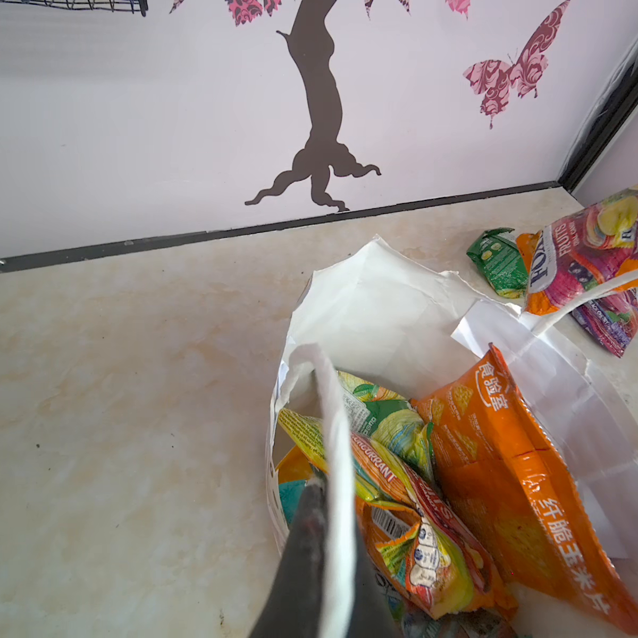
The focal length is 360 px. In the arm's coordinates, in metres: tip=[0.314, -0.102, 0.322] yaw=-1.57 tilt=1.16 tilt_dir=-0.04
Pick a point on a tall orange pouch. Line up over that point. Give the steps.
Tall orange pouch: pixel (504, 477)
Where the gripper would land: (287, 590)
Gap right in the image ~ 0.120 m
Gap up in the image ~ 0.040 m
Image right, in the arm's axes = (cos(yaw), sin(yaw)) = (cos(-1.57), sin(-1.57)) = (0.001, -1.000)
Image up, in the arm's axes = (-sin(yaw), cos(yaw)) = (1.000, 0.001)
Move = gap right * image right + gap up * image up = 0.120 * (0.001, -1.000) + 0.040 * (1.000, 0.001) = (0.040, -0.120) m
Target = tip + move = (0.314, -0.102) + (0.040, -0.120) = (0.354, -0.222) m
Distance to move = sqrt(0.040**2 + (-0.120)**2) = 0.126 m
Already lined up (within 0.02 m)? 0.126 >= 0.02, so no
